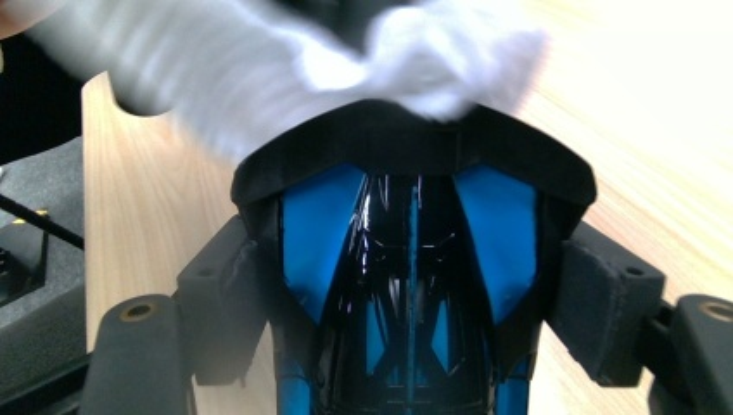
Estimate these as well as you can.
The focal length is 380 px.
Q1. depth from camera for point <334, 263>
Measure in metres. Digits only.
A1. 0.074

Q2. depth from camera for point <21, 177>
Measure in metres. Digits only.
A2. 1.478

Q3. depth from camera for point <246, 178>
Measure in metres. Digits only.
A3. 0.071

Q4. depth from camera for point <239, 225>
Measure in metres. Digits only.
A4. 0.081

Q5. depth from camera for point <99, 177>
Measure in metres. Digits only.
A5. 0.294

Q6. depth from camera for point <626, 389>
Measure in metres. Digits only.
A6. 0.149

